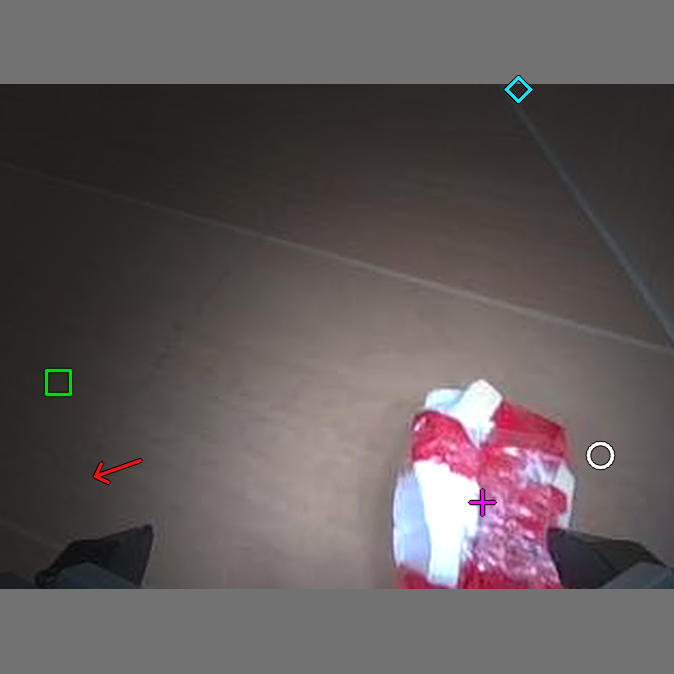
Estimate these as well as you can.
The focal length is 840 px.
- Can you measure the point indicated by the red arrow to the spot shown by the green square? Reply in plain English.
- Approximately 0.044 m.
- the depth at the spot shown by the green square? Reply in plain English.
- Estimated at 0.324 m.
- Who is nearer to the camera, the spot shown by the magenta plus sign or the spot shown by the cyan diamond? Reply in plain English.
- The spot shown by the magenta plus sign is closer.
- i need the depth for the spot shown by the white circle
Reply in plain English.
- Close to 0.278 m.
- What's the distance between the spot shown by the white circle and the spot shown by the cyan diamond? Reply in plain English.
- 0.160 m or so.
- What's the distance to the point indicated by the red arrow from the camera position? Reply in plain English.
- Its depth is about 0.304 m.
